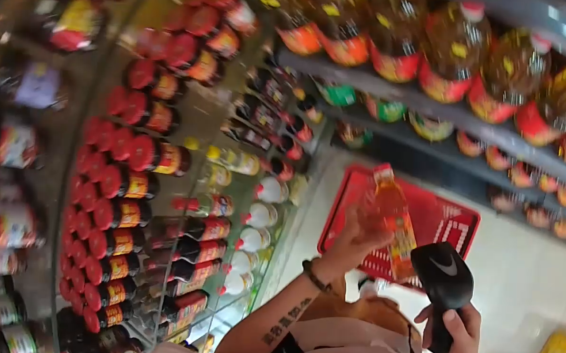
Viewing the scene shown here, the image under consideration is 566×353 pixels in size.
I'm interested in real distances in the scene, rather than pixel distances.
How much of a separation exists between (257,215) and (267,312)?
2.077 feet

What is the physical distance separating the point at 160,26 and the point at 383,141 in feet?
3.48

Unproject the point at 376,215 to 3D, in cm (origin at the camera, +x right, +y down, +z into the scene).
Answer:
(15.2, 6.5, 45.9)

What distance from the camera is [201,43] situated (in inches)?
19.85

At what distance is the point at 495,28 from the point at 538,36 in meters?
0.07

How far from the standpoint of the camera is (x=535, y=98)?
0.37 m

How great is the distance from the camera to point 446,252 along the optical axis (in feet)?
1.09

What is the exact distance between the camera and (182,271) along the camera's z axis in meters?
0.76

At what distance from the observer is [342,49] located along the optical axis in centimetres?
54.7

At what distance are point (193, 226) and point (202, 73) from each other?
0.38m

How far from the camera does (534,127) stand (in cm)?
40.2

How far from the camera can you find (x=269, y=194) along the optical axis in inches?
42.20

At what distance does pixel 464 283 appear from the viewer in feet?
0.95

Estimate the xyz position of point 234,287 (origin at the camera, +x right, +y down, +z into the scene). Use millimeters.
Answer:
(-210, 442, 1122)

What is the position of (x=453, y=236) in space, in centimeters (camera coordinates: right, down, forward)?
(62.3, 22.4, 93.4)

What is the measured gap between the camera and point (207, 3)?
49.7cm
